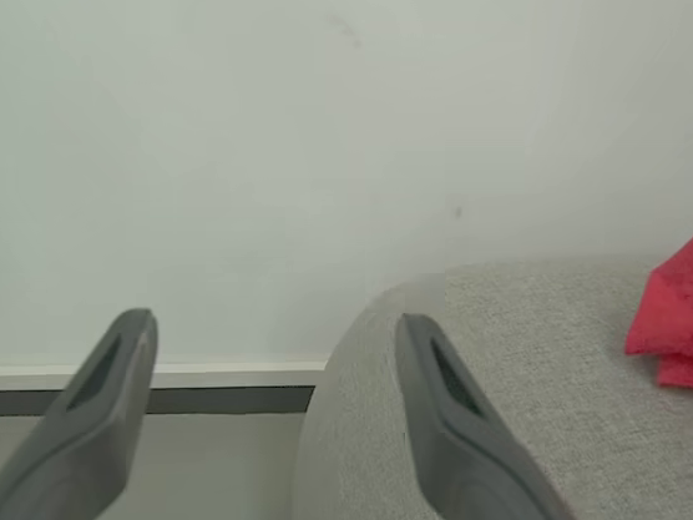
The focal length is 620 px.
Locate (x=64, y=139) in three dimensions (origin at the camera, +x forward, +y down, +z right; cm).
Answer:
(51.4, -10.6, -24.8)

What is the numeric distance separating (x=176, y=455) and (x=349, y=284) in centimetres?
26.4

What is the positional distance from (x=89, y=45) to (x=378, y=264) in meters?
0.331

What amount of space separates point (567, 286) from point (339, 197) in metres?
0.292

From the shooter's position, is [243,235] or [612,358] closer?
[612,358]

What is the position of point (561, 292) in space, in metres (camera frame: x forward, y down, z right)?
(0.320, 0.017, 0.107)

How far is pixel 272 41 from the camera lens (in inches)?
19.78

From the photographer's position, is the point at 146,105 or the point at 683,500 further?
the point at 146,105

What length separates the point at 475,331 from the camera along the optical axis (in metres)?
0.301

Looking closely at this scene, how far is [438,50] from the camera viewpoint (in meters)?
0.526

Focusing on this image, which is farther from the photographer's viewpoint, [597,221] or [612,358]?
[597,221]

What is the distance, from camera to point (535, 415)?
248 mm

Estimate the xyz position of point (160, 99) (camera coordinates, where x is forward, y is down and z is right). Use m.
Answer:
(0.510, -0.137, -0.160)

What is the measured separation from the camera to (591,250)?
65.1cm

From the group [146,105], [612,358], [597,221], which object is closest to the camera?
[612,358]

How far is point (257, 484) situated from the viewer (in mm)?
617

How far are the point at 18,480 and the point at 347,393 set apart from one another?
0.259m

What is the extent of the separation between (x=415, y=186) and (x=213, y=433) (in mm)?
350

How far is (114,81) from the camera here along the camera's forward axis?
1.631 feet

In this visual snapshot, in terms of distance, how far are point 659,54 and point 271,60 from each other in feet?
1.097

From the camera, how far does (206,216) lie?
1.869 feet

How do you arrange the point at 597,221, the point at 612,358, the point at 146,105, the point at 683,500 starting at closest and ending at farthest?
the point at 683,500 → the point at 612,358 → the point at 146,105 → the point at 597,221

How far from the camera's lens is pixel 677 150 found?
60.4 centimetres
